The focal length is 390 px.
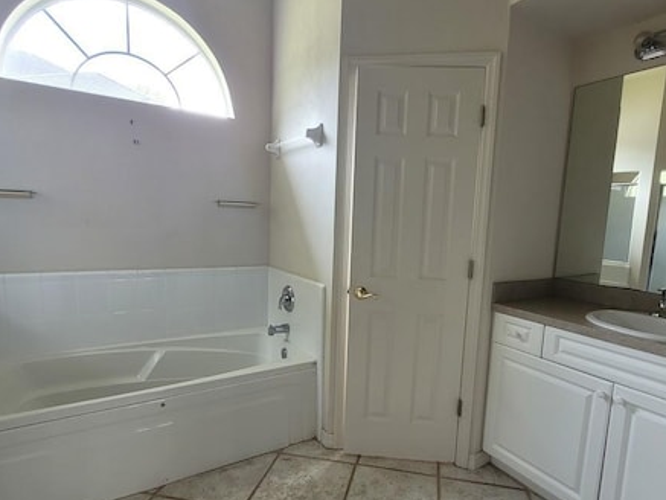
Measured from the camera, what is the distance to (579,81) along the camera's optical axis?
6.43 feet

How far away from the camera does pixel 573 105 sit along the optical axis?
198cm

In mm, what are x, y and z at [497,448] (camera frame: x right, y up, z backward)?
(833, -1001, -1849)

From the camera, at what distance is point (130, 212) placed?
252 centimetres

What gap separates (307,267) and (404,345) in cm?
76

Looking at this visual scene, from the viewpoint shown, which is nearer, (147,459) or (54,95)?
(147,459)

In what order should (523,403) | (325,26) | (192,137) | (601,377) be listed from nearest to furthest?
(601,377), (523,403), (325,26), (192,137)

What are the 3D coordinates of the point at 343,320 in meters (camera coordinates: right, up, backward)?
(0.07, -0.38, -2.03)

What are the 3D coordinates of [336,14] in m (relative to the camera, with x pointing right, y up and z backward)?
(0.03, 1.15, -1.96)

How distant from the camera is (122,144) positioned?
2.46 metres

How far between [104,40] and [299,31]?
46.3 inches

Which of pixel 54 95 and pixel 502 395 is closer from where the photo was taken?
pixel 502 395

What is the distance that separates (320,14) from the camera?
2.12 metres

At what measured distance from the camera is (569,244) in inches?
79.4

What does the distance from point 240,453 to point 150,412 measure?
1.69 ft

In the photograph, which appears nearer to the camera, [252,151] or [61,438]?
[61,438]

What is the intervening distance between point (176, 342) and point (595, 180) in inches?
105

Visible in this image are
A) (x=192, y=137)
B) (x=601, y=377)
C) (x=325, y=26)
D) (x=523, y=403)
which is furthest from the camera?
(x=192, y=137)

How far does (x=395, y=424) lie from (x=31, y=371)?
6.54ft

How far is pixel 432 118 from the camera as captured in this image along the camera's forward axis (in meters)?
1.84

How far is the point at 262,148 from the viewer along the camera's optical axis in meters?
2.83

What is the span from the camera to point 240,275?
112 inches

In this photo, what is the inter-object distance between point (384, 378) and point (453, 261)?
0.71 m
